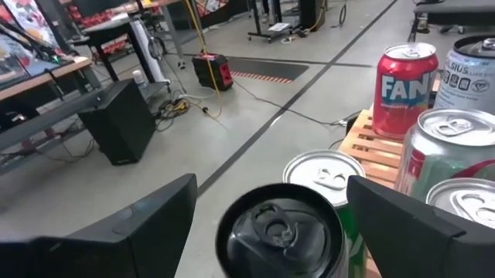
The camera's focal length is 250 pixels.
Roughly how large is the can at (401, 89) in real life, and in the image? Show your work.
Physical size ≈ 12.4 cm
Edges: (390, 137), (413, 43)
Size in the image = √((413 − 390)² + (137 − 43)²) = 97 px
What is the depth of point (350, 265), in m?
0.171
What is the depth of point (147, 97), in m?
2.888
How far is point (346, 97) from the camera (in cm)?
232.6
